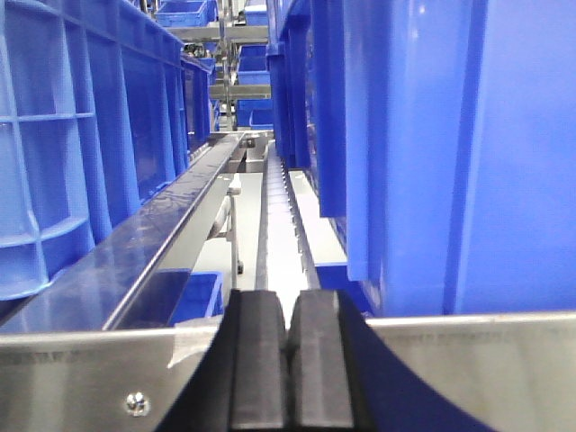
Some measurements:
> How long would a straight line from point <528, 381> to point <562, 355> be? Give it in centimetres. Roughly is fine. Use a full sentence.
Point <528, 381> and point <562, 355> sit about 2 centimeters from each other.
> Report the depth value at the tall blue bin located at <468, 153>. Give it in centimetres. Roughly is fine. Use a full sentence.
Seen from the camera, the tall blue bin located at <468, 153> lies at a depth of 17 centimeters.
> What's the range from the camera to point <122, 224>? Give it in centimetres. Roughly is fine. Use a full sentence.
From where the picture was taken, point <122, 224> is about 32 centimeters away.
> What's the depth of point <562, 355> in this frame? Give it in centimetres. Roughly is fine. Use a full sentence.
The distance from the camera to point <562, 355> comes out to 19 centimeters.
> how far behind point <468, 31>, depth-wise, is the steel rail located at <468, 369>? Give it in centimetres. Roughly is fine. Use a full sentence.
The distance from the camera to the steel rail located at <468, 369> minus the distance to point <468, 31> comes out to 3 centimeters.
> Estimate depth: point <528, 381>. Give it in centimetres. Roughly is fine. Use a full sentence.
Point <528, 381> appears at a camera distance of 19 centimeters.
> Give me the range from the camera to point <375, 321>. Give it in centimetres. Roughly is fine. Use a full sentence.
Point <375, 321> lies at roughly 18 centimeters from the camera.
